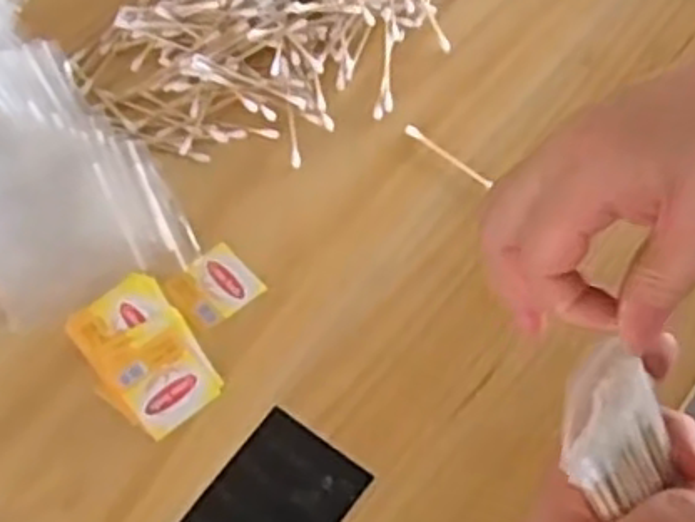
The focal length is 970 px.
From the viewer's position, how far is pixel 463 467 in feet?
1.544

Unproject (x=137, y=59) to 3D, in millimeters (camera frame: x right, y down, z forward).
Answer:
(-126, -121, 588)

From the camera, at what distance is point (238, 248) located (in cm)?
53.3

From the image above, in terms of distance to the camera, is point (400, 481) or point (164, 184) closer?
point (400, 481)

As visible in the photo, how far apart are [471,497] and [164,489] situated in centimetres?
14.7

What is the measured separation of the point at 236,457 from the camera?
47.1 centimetres

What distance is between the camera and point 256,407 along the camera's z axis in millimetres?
484

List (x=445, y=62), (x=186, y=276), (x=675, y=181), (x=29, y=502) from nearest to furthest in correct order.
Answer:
(x=675, y=181) < (x=29, y=502) < (x=186, y=276) < (x=445, y=62)

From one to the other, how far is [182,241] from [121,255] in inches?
1.32

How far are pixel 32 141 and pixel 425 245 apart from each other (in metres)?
0.227

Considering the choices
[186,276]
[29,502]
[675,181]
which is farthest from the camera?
[186,276]

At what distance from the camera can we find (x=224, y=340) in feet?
1.655

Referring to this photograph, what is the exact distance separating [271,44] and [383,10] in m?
0.079

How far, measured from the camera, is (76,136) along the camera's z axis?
1.810 ft

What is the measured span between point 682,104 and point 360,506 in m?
0.246

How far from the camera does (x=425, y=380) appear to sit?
0.494 metres

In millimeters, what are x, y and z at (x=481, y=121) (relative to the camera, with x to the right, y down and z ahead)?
(81, -84, 582)

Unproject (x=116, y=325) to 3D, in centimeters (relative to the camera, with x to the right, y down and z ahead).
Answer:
(-11.7, 3.3, 49.5)

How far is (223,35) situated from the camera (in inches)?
23.42

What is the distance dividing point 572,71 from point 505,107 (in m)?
0.058

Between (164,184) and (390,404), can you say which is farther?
(164,184)

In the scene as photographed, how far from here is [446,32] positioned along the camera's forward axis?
61.9 centimetres

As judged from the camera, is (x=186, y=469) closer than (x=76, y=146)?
Yes
